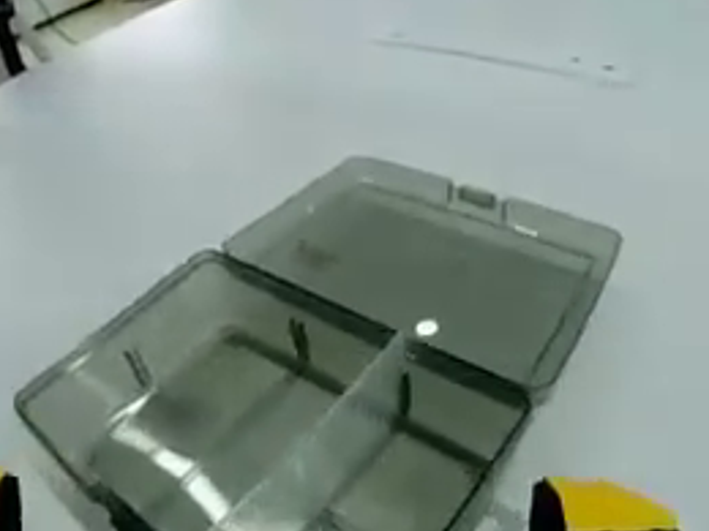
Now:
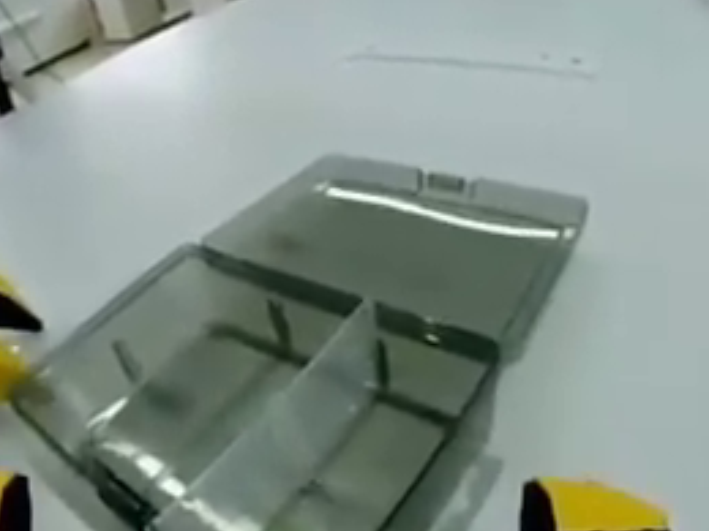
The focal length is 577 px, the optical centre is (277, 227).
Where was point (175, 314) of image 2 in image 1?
[191, 320]
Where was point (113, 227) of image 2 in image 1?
[124, 211]
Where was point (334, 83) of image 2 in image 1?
[358, 69]
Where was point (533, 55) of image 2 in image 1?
[563, 57]
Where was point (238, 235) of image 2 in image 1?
[261, 242]
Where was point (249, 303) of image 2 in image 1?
[269, 315]
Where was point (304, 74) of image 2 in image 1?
[327, 57]
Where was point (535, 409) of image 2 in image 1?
[555, 450]
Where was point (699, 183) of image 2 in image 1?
out of view
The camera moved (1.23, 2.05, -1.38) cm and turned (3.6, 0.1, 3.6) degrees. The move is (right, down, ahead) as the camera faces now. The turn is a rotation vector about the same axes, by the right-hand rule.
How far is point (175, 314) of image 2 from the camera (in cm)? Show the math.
In image 1: (191, 320)
Lens distortion: small
Without the rotation = (191, 320) rotated by (-3.6, -0.1, -3.6) degrees = (196, 363)
Parallax in y = 363 − 314 = 49 px
Pixels from centre = 363 − 227 = 136 px
Depth = (focal length × move down − pixels from centre × move ahead) ÷ parallax = (577 × 2.05 − 136 × (-1.38)) ÷ 49 = (1182.85 − (-187.68)) ÷ 49 = 1370.53 ÷ 49 = 28.0 cm
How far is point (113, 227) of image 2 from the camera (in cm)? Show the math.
In image 1: (124, 211)
Lens distortion: small
Without the rotation = (124, 211) rotated by (-3.6, -0.1, -3.6) degrees = (123, 257)
Parallax in y = 257 − 227 = 30 px
Pixels from centre = 257 − 227 = 30 px
Depth = (focal length × move down − pixels from centre × move ahead) ÷ parallax = (577 × 2.05 − 30 × (-1.38)) ÷ 30 = (1182.85 − (-41.4)) ÷ 30 = 1224.25 ÷ 30 = 40.8 cm
